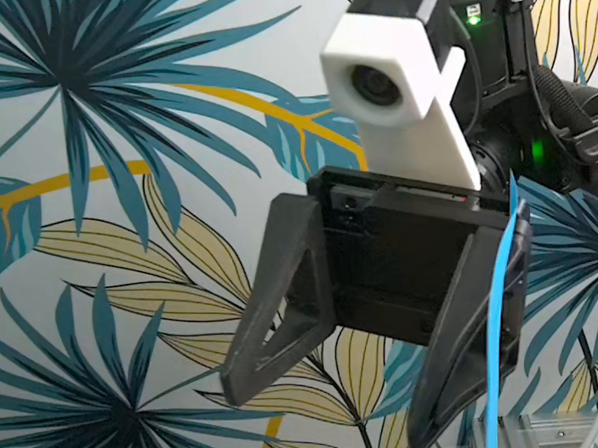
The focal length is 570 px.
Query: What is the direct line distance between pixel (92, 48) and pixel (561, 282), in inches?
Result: 24.9
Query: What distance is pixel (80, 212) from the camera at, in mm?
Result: 785
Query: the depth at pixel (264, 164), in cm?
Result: 73.4
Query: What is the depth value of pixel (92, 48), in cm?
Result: 71.3
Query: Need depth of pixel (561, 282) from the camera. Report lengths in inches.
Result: 29.5
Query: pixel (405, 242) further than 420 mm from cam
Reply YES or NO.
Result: NO.
